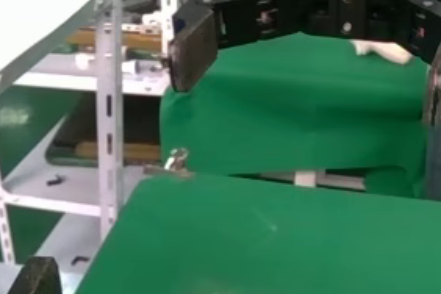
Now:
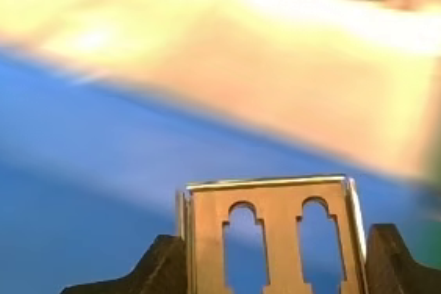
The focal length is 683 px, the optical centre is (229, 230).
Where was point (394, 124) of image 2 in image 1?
[9, 28]
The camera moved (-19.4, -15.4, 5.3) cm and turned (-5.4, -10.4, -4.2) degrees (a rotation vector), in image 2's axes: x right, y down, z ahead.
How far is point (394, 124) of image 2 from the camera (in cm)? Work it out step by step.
Match in image 1: (9, 28)
Lens distortion: small
Without the rotation = (9, 28) rotated by (5.4, 10.4, 4.2) degrees = (152, -46)
Parallax in x = 152 − 394 = -242 px
Pixels from centre = 152 − 229 = -77 px
Depth = (focal length × move right − pixels from centre × move ahead) ÷ parallax = (683 × (-19.4) − (-77) × 5.3) ÷ (-242) = (-13250.2 − (-408.1)) ÷ (-242) = -12842.1 ÷ (-242) = 53.1 cm
